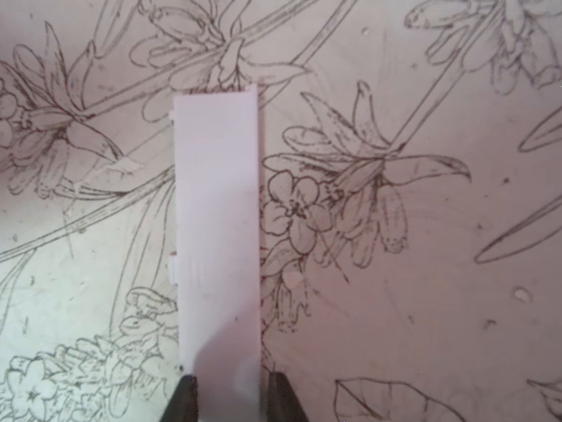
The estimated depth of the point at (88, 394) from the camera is 99 mm.
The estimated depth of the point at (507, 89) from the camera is 96 mm.
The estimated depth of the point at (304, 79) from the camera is 95 mm.
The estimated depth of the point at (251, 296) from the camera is 98 mm.
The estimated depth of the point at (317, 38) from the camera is 95 mm.
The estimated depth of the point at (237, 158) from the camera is 96 mm.
